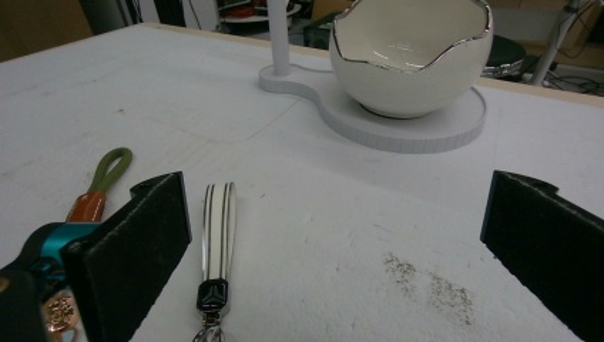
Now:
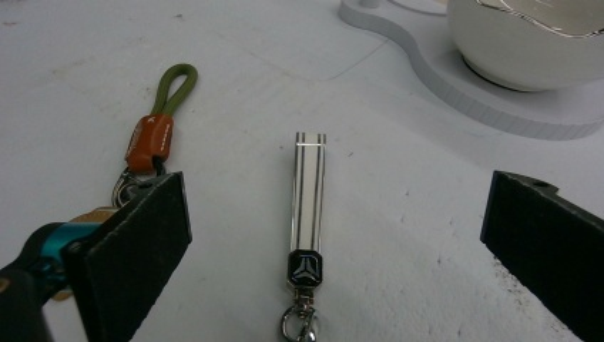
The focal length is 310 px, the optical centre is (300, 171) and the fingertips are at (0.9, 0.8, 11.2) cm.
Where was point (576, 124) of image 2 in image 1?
[450, 136]
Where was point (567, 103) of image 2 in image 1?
[445, 120]
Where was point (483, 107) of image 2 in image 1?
[375, 137]
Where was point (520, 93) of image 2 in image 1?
[408, 120]
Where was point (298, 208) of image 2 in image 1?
[208, 245]
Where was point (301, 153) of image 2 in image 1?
[209, 201]
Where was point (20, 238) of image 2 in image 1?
out of view
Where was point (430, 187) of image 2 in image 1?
[332, 209]
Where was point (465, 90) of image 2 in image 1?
[359, 126]
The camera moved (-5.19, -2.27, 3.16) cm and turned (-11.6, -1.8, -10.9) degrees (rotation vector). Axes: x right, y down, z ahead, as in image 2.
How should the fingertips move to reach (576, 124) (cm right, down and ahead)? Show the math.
Same point in image 1: (450, 136)
Lens distortion: small
With the camera's turn undone = (450, 136) rotated by (11.6, 1.8, 10.9) degrees = (478, 102)
Disparity in x = 478 - 576 = -98 px
Pixels from centre = 478 - 300 = 178 px
Depth = (focal length · move right - pixels from centre · move ahead) / disparity = (310 · (-5.19) - 178 · 3.16) / (-98) = (-1608.9 - 562.48) / (-98) = -2171.38 / (-98) = 22.2 cm
Right of the camera = (x - centre x) · depth / focal length = (576 - 300) · 22.2 / 310 = 19.8 cm
Down from the camera = (y - centre y) · depth / focal length = (124 - 171) · 22.2 / 310 = -3.4 cm
Offset = (right, down, depth) - fingertips = (19.8, -3.4, 22.2) - (0.9, 0.8, 11.2) = (18.9, -4.2, 11.0) cm
Would the fingertips close on that exact spot? no
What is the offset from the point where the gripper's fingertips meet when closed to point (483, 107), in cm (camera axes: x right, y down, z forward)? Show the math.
Same point in image 1: (375, 137)
Lens distortion: small
With the camera's turn undone = (375, 137) rotated by (11.6, 1.8, 10.9) degrees = (400, 88)
Disparity in x = 400 - 483 = -83 px
Pixels from centre = 400 - 300 = 100 px
Depth = (focal length · move right - pixels from centre · move ahead) / disparity = (310 · (-5.19) - 100 · 3.16) / (-83) = (-1608.9 - 316) / (-83) = -1924.9 / (-83) = 23.2 cm
Right of the camera ≈ 13.8 cm
Down from the camera ≈ -4.9 cm
Offset = (right, down, depth) - fingertips = (13.8, -4.9, 23.2) - (0.9, 0.8, 11.2) = (12.9, -5.7, 12.0) cm
Would the fingertips close on that exact spot? no
